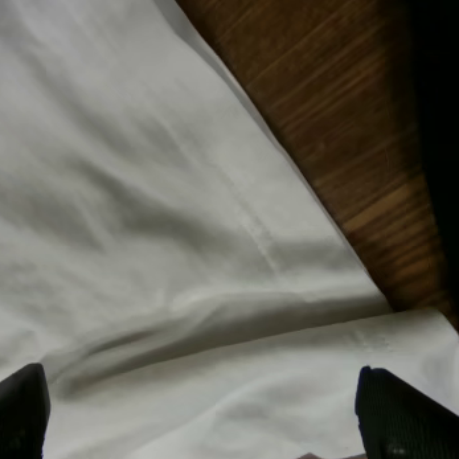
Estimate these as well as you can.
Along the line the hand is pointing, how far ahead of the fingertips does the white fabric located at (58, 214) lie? 3.4 in
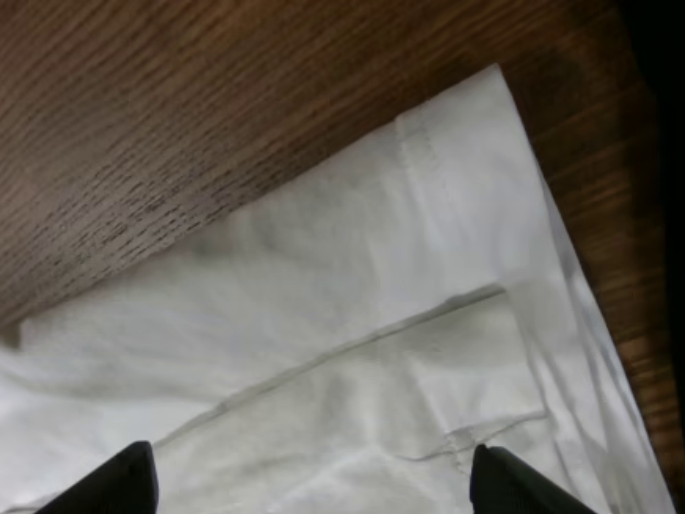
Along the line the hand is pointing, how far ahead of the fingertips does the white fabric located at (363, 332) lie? 1.9 in
